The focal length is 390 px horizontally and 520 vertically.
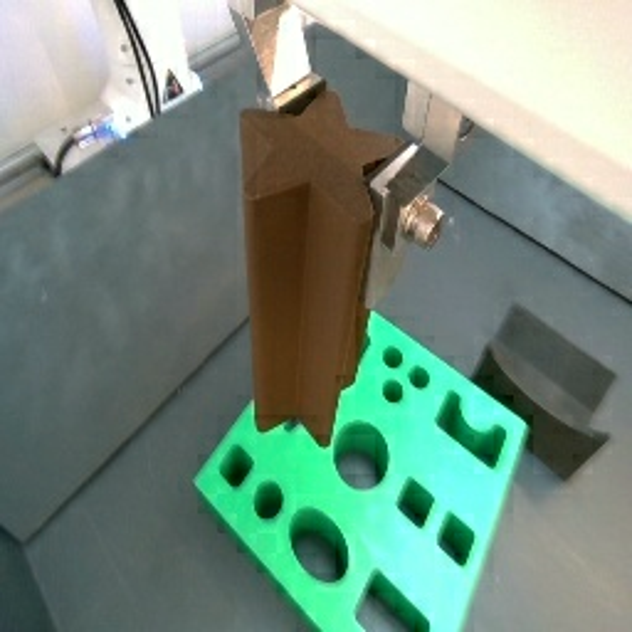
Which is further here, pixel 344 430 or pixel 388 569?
pixel 344 430

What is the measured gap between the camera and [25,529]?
0.369 metres

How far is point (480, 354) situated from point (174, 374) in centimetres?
37.0

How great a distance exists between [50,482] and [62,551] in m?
0.051

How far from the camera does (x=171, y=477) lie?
0.404m

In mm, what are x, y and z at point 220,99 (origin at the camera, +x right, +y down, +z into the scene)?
(-108, -202, 473)

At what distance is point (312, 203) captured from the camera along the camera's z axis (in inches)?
4.63

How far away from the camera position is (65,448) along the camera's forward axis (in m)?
0.384

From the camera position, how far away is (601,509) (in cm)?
38.5

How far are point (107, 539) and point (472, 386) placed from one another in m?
0.383

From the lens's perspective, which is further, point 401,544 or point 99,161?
point 99,161

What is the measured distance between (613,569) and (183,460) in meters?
0.427

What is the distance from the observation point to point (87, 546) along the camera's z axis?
372mm

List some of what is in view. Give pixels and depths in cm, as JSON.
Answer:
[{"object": "green block", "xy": [272, 482], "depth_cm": 35.3}]

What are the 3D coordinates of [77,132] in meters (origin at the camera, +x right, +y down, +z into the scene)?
(-0.410, -0.249, 0.680)

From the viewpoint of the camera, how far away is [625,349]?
480 millimetres

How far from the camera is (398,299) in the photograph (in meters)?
0.521

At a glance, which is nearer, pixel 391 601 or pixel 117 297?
pixel 391 601
